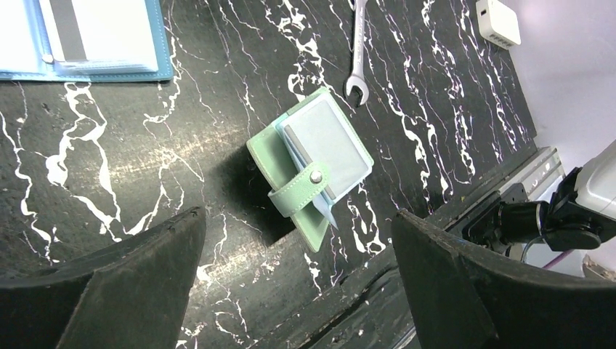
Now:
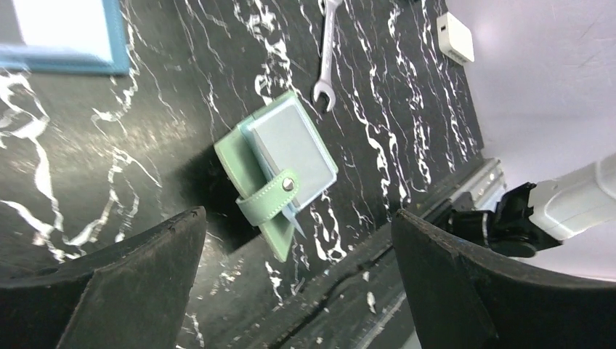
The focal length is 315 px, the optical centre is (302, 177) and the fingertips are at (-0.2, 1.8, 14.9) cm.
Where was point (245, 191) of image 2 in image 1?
[276, 184]
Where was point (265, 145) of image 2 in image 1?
[299, 140]
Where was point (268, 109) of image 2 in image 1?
[301, 105]
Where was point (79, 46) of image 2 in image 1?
[128, 57]
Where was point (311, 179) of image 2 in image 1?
[345, 172]
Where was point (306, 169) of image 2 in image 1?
[340, 162]
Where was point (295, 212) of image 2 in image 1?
[332, 204]
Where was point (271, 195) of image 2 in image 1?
[299, 188]
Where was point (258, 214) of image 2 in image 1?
[287, 206]
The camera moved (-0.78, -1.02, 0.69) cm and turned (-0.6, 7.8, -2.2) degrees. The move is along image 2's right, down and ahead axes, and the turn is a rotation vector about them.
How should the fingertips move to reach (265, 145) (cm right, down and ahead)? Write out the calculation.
Same point in image 1: (299, 140)
Lens distortion: small
With the camera's turn undone = (299, 140) rotated by (0.6, -7.8, 2.2) degrees = (257, 135)
Disparity in y = 135 - 145 = -10 px
Pixels from centre = 135 - 177 = -42 px
Depth = (focal length * move down - pixels from centre * move ahead) / disparity = (315 * (-1.02) - (-42) * 0.69) / (-10) = (-321.3 - (-28.98)) / (-10) = -292.32 / (-10) = 29.2 cm
Right of the camera = (x - centre x) * depth / focal length = (265 - 302) * 29.2 / 315 = -3.4 cm
Down from the camera = (y - centre y) * depth / focal length = (145 - 177) * 29.2 / 315 = -3.0 cm
From the fingertips = (right, down, depth) - fingertips = (-3.4, -3.0, 29.2) - (-0.2, 1.8, 14.9) = (-3.2, -4.8, 14.3) cm
If I closed now, would that point be between the fingertips? no
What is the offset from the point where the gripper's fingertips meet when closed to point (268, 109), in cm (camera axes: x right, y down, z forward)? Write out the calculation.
Same point in image 1: (301, 105)
Lens distortion: small
With the camera's turn undone = (301, 105) rotated by (0.6, -7.8, 2.2) degrees = (261, 100)
Disparity in y = 100 - 109 = -9 px, too small to triangulate
Estimated depth: about 29.6 cm
Right of the camera = (x - centre x) * depth / focal length = (268 - 302) * 29.6 / 315 = -3.2 cm
Down from the camera = (y - centre y) * depth / focal length = (109 - 177) * 29.6 / 315 = -6.4 cm
From the fingertips = (right, down, depth) - fingertips = (-3.2, -6.4, 29.6) - (-0.2, 1.8, 14.9) = (-3.0, -8.2, 14.7) cm
If I closed now, would that point be between the fingertips? no
